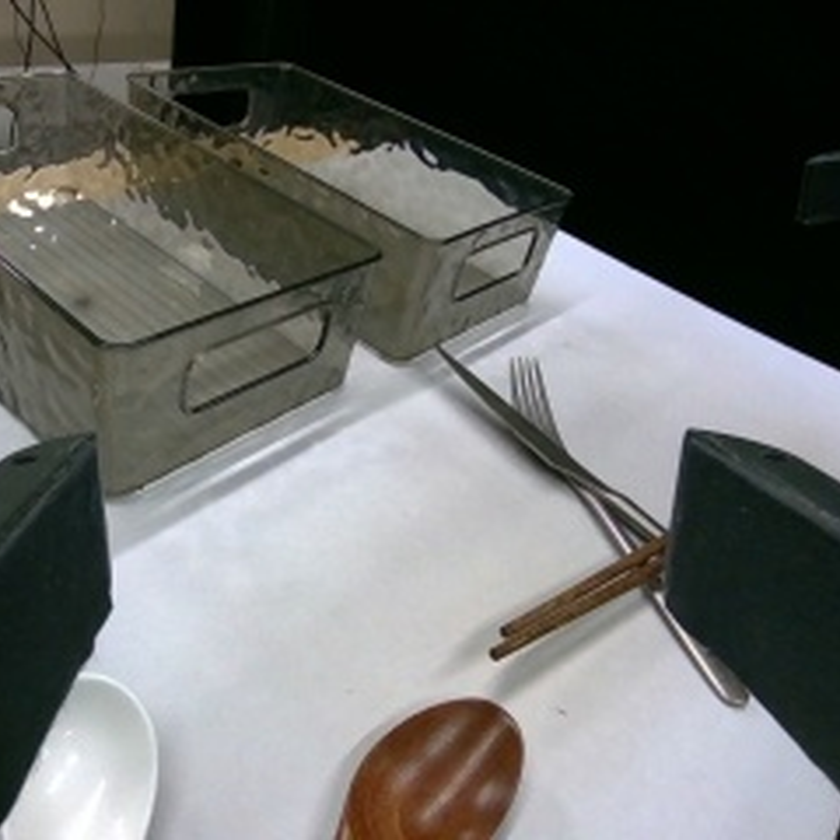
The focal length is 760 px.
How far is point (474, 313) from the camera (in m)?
0.456
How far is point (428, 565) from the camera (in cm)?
31.4
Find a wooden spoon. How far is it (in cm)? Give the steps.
Position in the image: (435, 785)
Edge pixels: (358, 770), (519, 770)
Apparent size = 519 - 358 = 161 px
True size ≈ 4.9 cm
Depth = focal length · true size / apparent size = 760 · 4.9 / 161 = 23.1 cm
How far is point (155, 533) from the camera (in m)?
0.298
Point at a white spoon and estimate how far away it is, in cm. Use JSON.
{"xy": [89, 789], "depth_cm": 22.0}
